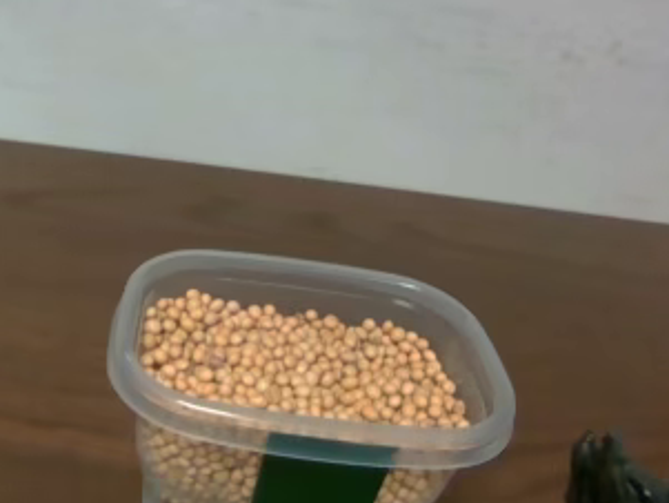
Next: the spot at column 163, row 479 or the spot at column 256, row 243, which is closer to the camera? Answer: The spot at column 163, row 479, by the look of it.
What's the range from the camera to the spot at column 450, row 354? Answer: The depth is 33.4 cm.
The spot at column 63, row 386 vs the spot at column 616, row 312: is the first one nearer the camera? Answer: yes
